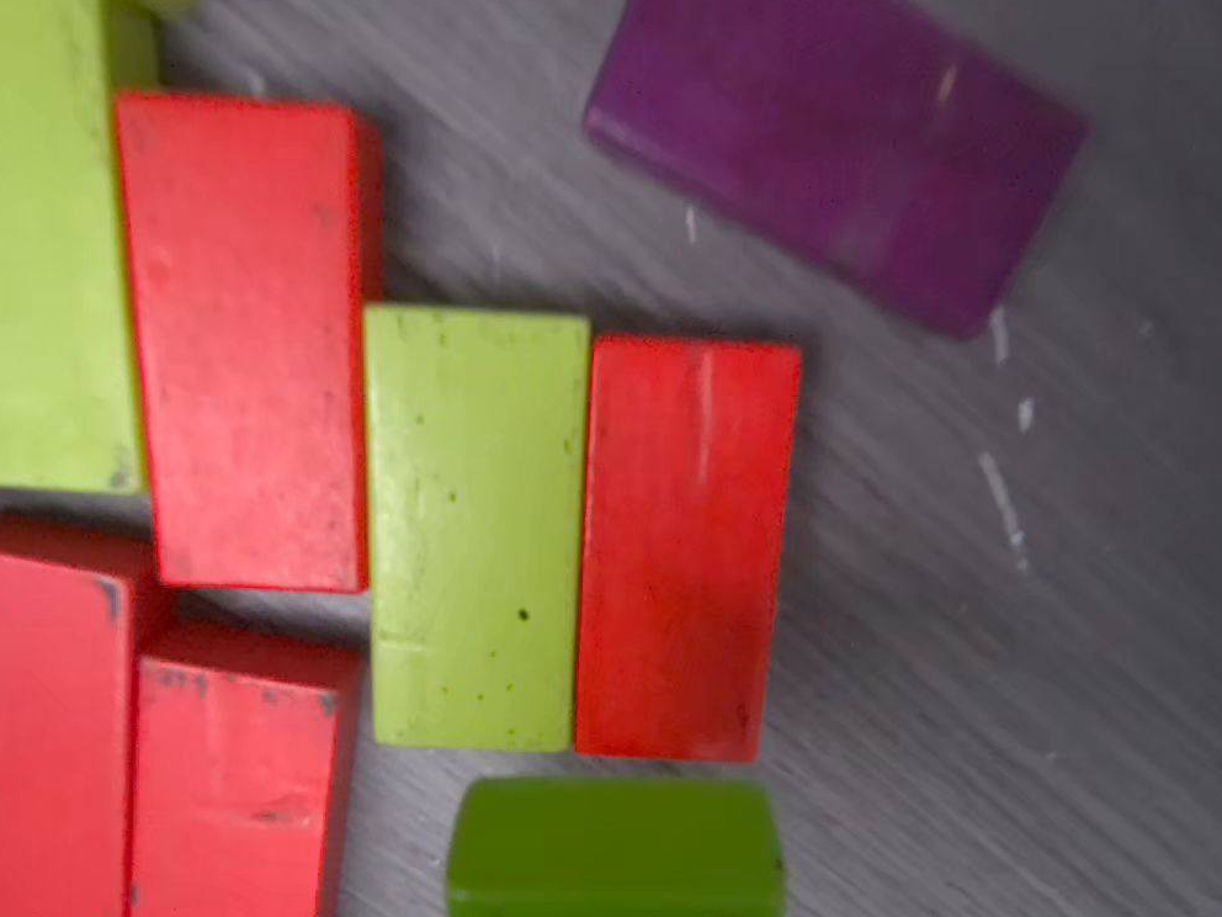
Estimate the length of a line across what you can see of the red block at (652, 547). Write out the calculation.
Actual span ~ 2.8 cm
Edges: (583, 543), (780, 555)
Apparent span = sqrt((780 - 583)**2 + (555 - 543)**2) = 197 px
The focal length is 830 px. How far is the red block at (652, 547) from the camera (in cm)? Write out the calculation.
Distance = focal length * actual span / apparent span = 830 * 2.8 / 197 = 11.8 cm
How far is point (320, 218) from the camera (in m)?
0.10
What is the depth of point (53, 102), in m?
0.10
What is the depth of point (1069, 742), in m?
0.14
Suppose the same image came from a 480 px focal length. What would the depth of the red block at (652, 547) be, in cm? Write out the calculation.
Distance = focal length * actual span / apparent span = 480 * 2.8 / 197 = 6.8 cm
